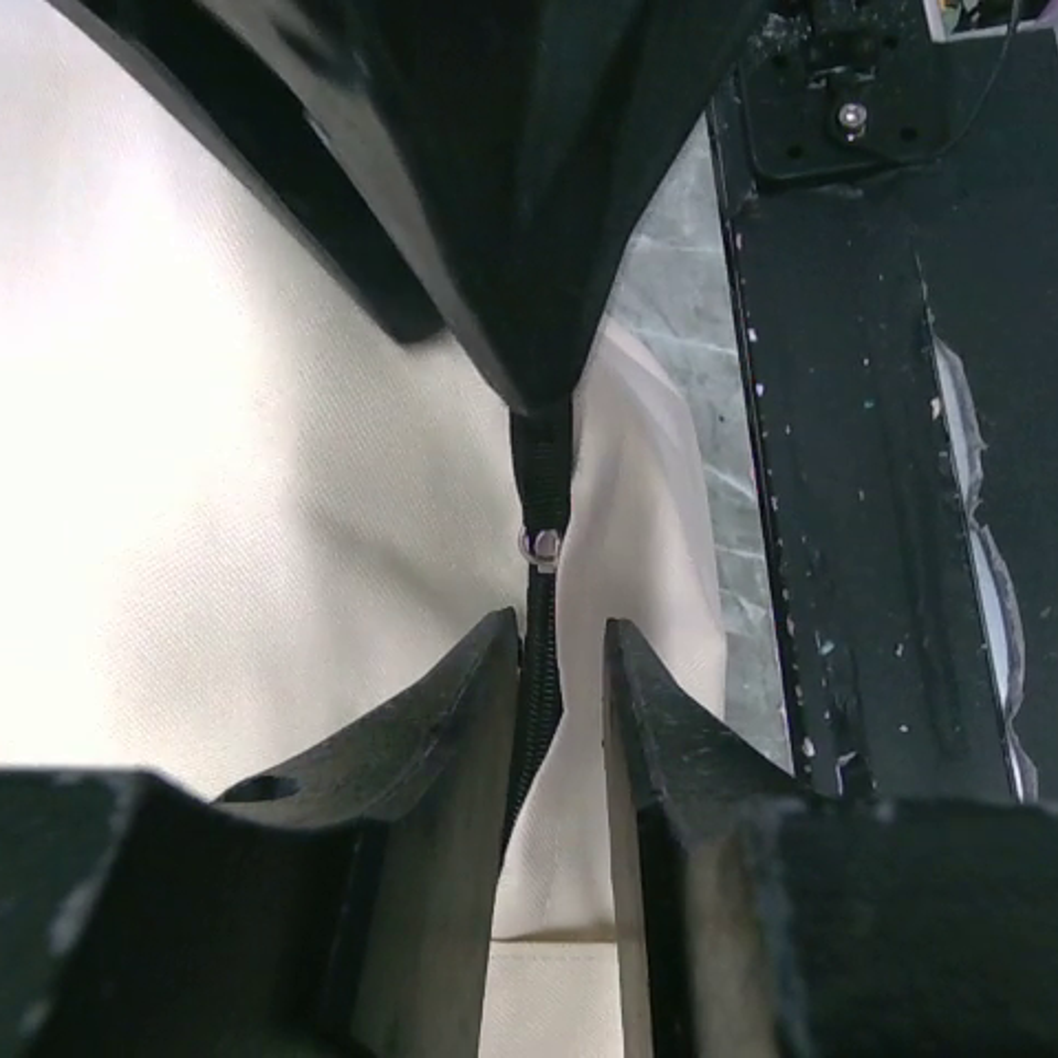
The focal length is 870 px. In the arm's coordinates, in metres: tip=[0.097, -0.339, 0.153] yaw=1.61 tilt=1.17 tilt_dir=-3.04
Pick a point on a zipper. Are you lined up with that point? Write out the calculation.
Zipper: at (541, 439)
Where the gripper would land if lowered straight down: (592, 662)
Offset right in the image ≈ -0.006 m
Offset up in the image ≈ 0.040 m
Image right, in the arm's axes = (cos(yaw), sin(yaw)) = (cos(1.61), sin(1.61)) = (-0.039, 0.999)
Image up, in the arm's axes = (-sin(yaw), cos(yaw)) = (-0.999, -0.039)
Move = offset right × image right + offset up × image up = -0.006 × (-0.039, 0.999) + 0.040 × (-0.999, -0.039) = (-0.040, -0.008) m
New position = tip + move = (0.097, -0.339) + (-0.040, -0.008) = (0.057, -0.347) m
Length of the move = √((-0.040)² + (-0.008)²) = 0.041 m
Lined up (within 0.02 m)? 0.041 ≥ 0.02, so no
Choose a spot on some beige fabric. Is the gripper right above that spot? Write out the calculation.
Beige fabric: at (203, 516)
Where the gripper would land if lowered straight down: (592, 662)
Offset right in the image ≈ -0.069 m
Offset up in the image ≈ 0.023 m
Image right, in the arm's axes = (cos(yaw), sin(yaw)) = (cos(1.61), sin(1.61)) = (-0.039, 0.999)
Image up, in the arm's axes = (-sin(yaw), cos(yaw)) = (-0.999, -0.039)
Move = offset right × image right + offset up × image up = -0.069 × (-0.039, 0.999) + 0.023 × (-0.999, -0.039) = (-0.020, -0.070) m
New position = tip + move = (0.097, -0.339) + (-0.020, -0.070) = (0.077, -0.409) m
Length of the move = √((-0.020)² + (-0.070)²) = 0.073 m
Lined up (within 0.02 m)? 0.073 ≥ 0.02, so no
